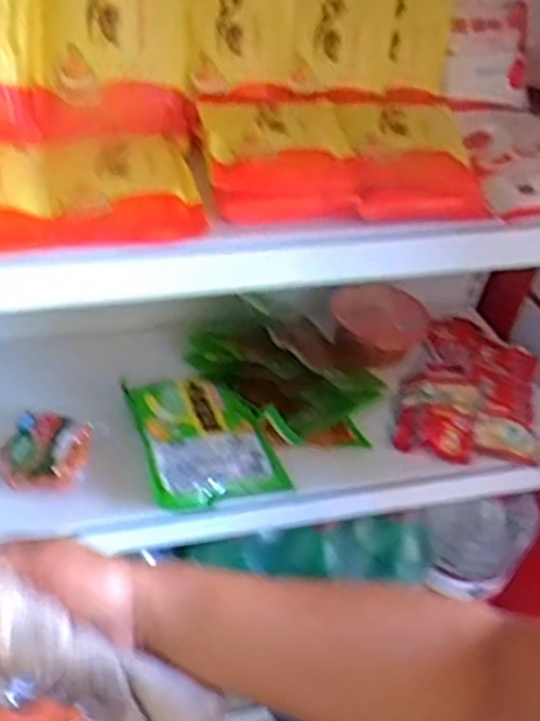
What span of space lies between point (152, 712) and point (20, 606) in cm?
9.9

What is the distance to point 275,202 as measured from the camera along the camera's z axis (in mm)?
523

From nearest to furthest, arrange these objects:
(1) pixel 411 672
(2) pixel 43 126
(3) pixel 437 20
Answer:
(1) pixel 411 672
(2) pixel 43 126
(3) pixel 437 20

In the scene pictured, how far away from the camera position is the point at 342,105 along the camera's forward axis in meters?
0.638

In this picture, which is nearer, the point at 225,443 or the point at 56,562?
the point at 56,562

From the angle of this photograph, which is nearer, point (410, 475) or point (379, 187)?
point (379, 187)

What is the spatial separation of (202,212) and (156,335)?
37.6cm

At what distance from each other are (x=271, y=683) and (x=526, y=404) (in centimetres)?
61.0

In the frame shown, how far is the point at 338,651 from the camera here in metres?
0.365

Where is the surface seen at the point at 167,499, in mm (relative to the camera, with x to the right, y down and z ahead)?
(-102, 139, 693)

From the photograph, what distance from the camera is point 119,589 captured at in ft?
1.213

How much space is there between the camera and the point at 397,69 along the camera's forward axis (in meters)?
0.702

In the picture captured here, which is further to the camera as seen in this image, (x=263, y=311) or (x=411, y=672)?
(x=263, y=311)

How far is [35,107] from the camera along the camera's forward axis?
590 mm

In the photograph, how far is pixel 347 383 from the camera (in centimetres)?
81.6

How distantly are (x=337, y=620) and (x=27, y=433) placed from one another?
1.540ft

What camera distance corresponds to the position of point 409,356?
0.965 m

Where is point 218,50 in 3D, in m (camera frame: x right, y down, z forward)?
(-0.045, -0.257, 0.624)

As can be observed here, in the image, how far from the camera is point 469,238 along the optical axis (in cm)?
57.7

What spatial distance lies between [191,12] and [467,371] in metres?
0.526

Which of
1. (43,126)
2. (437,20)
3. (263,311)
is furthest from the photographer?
(263,311)

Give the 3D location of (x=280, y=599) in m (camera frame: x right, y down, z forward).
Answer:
(0.006, 0.129, 0.373)

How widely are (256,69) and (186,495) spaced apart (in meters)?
0.396
